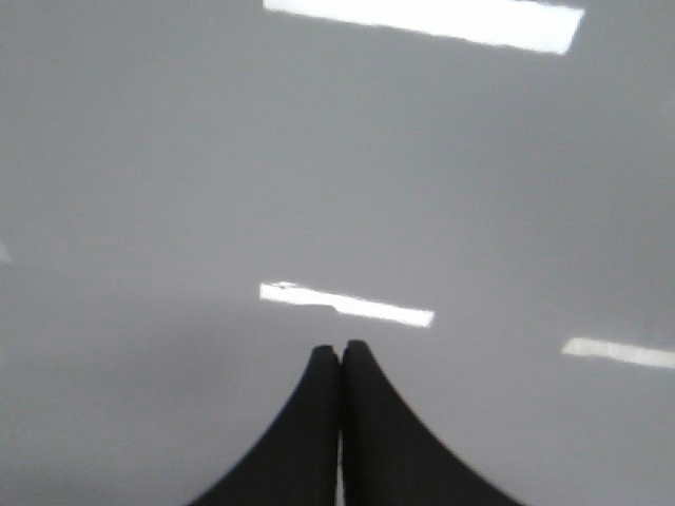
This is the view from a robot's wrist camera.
Taking depth into account, the surface at (480,277) and the surface at (417,216) are 3.6 cm apart.
In this photo, of the surface at (480,277) and the surface at (319,446), the more distant one is the surface at (480,277).
Along the camera's viewing axis, the surface at (123,389) is 19.3 cm out.
The distance from the surface at (94,206) to the surface at (621,148) is 21.7 cm.
The surface at (94,206) has a depth from the camera of 20.0 cm.
